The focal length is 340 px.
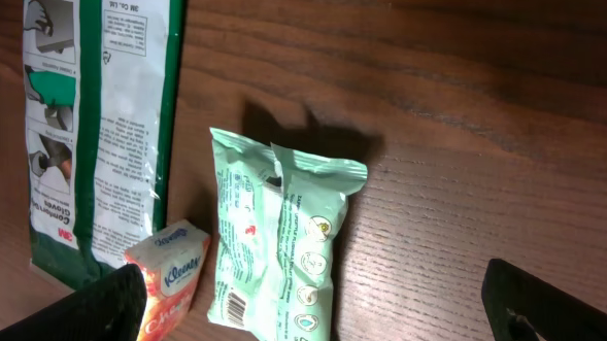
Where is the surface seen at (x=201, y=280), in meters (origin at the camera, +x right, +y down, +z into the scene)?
(-0.071, 0.076, 0.232)

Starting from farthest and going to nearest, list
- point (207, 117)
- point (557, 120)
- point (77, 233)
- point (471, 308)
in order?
point (77, 233) > point (207, 117) > point (471, 308) > point (557, 120)

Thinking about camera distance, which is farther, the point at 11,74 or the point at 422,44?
the point at 11,74

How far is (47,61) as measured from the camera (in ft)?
0.76

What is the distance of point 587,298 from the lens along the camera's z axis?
0.476 feet

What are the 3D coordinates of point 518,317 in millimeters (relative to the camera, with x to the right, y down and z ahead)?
(52, 36, 80)

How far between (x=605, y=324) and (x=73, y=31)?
28.5cm

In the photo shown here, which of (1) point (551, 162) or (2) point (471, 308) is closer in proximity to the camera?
(1) point (551, 162)

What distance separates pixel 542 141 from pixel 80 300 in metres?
0.17

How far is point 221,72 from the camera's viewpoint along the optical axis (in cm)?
19.7

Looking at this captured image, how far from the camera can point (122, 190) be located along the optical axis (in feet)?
0.75

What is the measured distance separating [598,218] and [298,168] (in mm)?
131

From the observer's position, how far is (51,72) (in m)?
0.23

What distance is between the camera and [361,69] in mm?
166

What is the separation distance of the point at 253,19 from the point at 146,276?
149 millimetres

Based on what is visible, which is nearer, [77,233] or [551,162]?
[551,162]

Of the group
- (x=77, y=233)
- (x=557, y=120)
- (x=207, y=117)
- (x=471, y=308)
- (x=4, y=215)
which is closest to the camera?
(x=557, y=120)

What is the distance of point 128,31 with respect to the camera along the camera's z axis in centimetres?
20.2

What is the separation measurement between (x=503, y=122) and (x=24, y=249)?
0.40m

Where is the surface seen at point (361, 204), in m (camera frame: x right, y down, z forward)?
(0.031, 0.018, 0.178)

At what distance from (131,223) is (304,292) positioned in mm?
141

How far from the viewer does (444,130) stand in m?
0.16

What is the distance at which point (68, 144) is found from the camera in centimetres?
24.1
